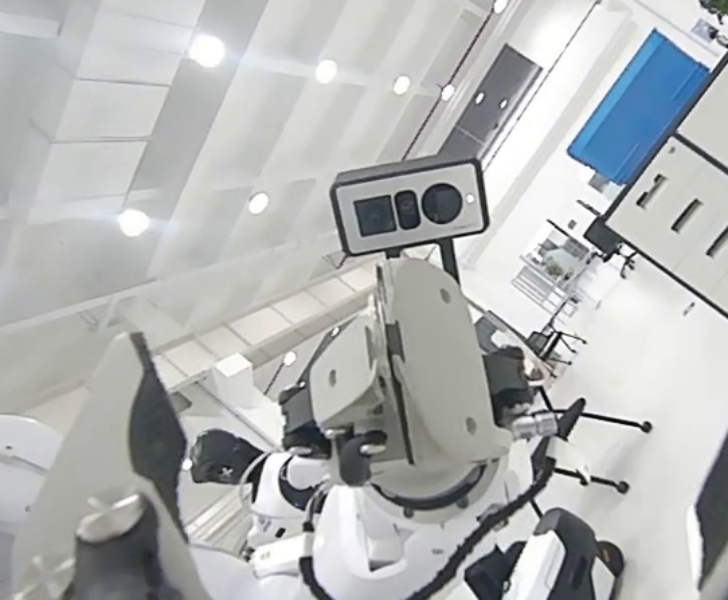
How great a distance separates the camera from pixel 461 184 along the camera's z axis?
0.279m

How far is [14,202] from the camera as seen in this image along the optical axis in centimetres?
404.0

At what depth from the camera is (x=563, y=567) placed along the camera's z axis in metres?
1.934

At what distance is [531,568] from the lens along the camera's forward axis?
1992 millimetres
